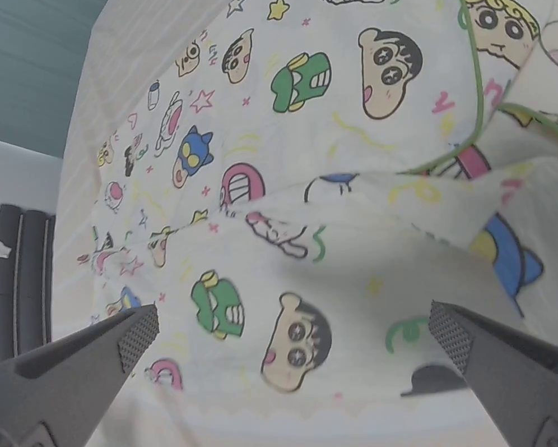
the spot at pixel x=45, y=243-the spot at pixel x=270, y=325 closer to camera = the spot at pixel x=270, y=325
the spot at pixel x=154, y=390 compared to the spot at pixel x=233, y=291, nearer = the spot at pixel x=233, y=291
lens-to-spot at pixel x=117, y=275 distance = 25.4 cm
